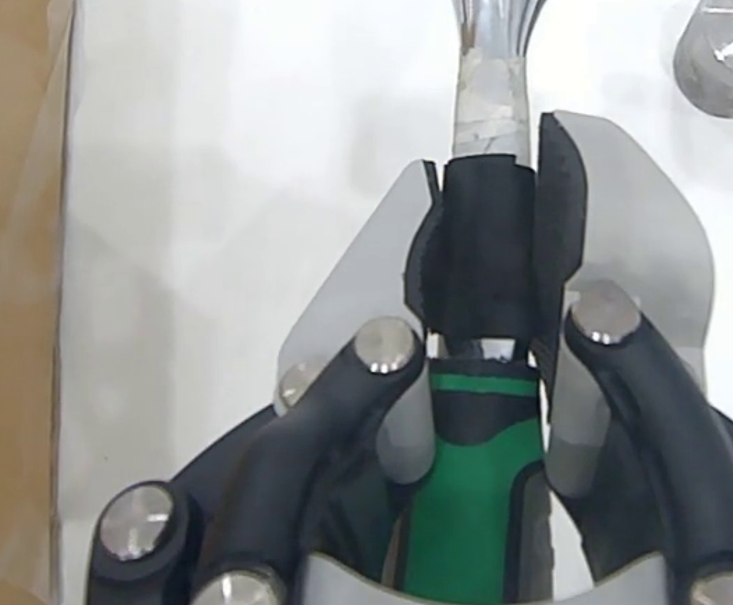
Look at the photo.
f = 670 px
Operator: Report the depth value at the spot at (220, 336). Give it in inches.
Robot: 10.2 inches
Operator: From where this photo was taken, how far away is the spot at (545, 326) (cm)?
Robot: 10.3 centimeters
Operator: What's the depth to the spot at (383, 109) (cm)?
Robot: 23.4 centimeters
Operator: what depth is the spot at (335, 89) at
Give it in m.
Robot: 0.239 meters
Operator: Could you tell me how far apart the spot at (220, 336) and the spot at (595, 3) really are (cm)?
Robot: 17.3 centimeters
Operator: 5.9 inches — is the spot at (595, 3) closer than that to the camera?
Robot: No
